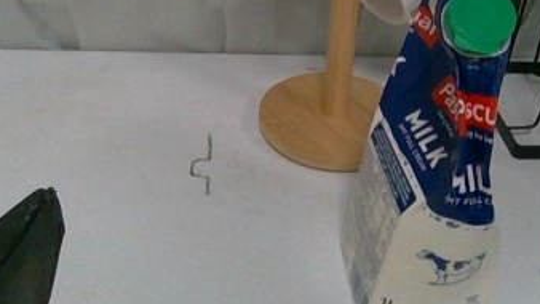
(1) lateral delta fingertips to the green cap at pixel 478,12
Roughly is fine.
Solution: Right: 9 centimetres.
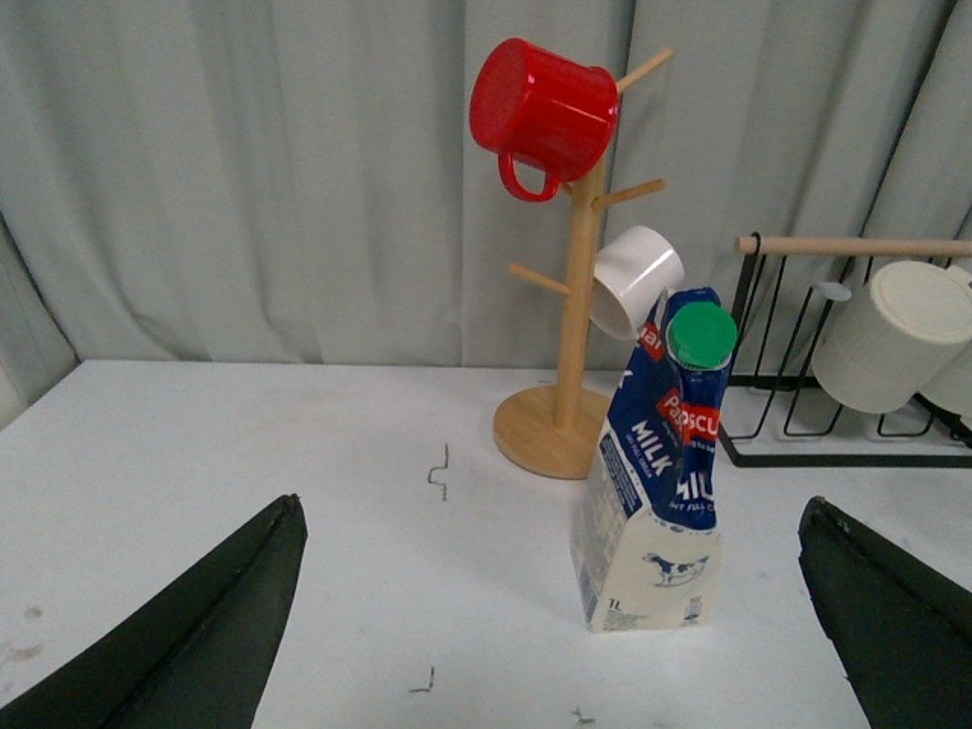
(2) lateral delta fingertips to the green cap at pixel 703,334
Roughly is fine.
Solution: Right: 9 centimetres.
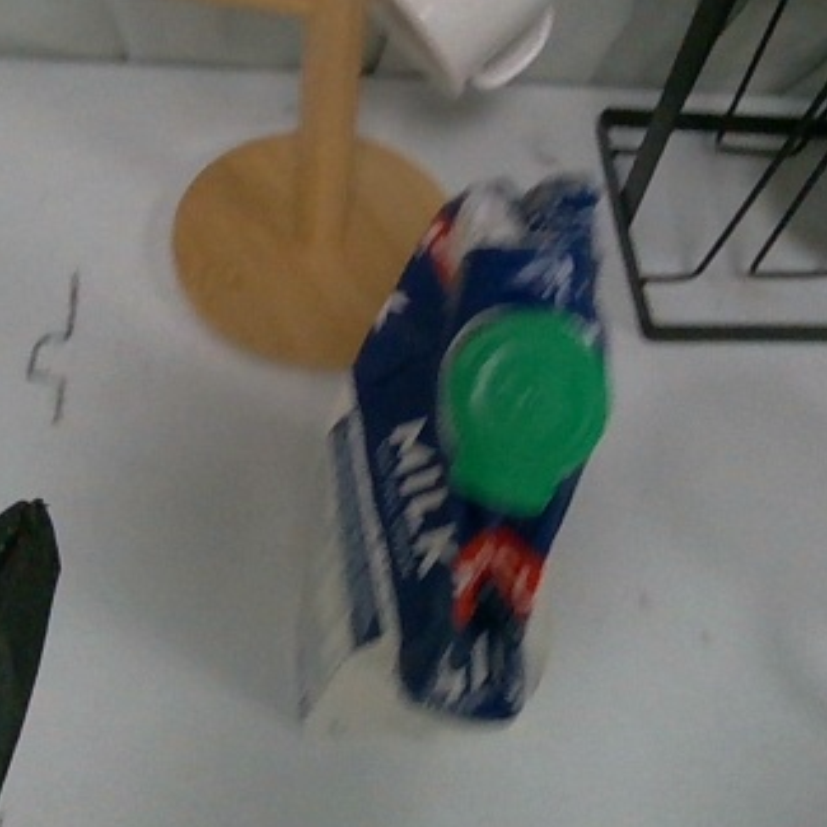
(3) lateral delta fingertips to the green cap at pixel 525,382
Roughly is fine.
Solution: Right: 2 centimetres.
